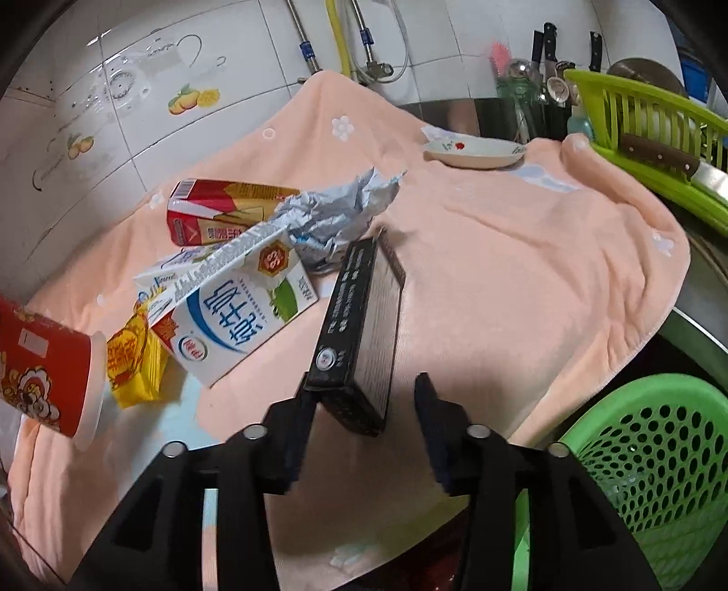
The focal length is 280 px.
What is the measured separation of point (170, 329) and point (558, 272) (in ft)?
0.841

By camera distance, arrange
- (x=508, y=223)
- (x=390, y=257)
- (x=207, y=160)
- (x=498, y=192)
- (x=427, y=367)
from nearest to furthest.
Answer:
1. (x=427, y=367)
2. (x=390, y=257)
3. (x=508, y=223)
4. (x=498, y=192)
5. (x=207, y=160)

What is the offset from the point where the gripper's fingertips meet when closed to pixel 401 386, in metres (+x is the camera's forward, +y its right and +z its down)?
(0.011, 0.019, 0.003)

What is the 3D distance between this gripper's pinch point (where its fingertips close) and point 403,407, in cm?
2.2

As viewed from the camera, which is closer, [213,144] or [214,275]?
[214,275]

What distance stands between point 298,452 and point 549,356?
0.457ft

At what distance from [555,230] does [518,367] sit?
0.131m

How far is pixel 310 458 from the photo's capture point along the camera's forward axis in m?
0.122

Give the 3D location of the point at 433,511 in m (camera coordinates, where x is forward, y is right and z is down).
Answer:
(0.093, 0.030, 0.086)

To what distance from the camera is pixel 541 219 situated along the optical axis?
0.212 metres

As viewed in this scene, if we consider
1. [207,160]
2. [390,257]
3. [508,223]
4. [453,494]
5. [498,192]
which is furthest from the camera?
[207,160]

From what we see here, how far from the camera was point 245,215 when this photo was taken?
0.790 ft

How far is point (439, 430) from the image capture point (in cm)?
8.0

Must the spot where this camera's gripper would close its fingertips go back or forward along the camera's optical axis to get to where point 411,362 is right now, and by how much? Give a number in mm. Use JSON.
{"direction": "forward", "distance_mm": 20}

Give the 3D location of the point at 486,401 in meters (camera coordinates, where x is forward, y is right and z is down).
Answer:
(0.122, 0.060, 0.045)

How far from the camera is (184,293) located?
0.143 meters

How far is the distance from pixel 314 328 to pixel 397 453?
0.342 feet

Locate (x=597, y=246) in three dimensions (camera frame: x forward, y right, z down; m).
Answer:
(0.156, 0.180, -0.049)

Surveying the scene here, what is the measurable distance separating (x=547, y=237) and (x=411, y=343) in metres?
0.143

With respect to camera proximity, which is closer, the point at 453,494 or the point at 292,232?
the point at 453,494

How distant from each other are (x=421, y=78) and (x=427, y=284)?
2.073 feet

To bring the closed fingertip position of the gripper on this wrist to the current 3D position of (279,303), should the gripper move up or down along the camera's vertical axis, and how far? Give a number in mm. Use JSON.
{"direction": "up", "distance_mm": 40}

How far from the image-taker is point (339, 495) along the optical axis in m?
0.106

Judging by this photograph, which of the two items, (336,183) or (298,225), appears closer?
(298,225)

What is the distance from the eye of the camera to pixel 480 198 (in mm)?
273

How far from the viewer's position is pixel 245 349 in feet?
0.596

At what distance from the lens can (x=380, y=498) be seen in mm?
102
